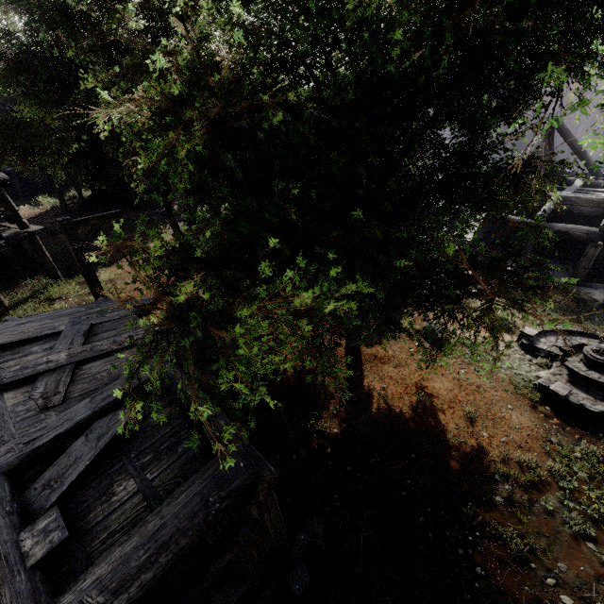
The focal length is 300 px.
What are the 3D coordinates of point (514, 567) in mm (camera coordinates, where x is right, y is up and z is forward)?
(3870, -4831, 5492)

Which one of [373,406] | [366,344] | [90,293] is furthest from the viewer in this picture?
[90,293]

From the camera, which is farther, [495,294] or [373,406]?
[373,406]

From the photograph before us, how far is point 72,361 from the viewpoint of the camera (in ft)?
17.4

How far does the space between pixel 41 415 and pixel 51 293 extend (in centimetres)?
1224

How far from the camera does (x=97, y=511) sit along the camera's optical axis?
3.45 metres

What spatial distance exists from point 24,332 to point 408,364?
998cm

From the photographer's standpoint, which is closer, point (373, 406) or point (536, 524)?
point (536, 524)

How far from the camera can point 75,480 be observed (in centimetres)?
358

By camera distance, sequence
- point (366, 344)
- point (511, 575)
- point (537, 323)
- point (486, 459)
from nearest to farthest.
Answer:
point (511, 575), point (486, 459), point (366, 344), point (537, 323)

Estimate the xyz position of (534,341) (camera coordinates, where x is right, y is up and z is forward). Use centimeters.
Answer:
(798, -134, 1036)

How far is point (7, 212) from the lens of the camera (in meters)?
13.1

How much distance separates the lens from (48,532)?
3119 millimetres

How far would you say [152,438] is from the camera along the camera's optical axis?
4.12m

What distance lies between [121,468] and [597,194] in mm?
22051

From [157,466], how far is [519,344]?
11.7 metres

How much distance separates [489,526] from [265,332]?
6.89 metres

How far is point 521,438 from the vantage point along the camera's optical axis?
7613 millimetres

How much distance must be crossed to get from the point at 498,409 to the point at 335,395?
14.8 ft

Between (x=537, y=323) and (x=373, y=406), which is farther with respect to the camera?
(x=537, y=323)

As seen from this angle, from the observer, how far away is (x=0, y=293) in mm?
13008

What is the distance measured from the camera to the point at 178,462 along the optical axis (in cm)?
391

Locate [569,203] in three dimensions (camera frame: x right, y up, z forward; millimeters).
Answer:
(12915, 4761, 14578)
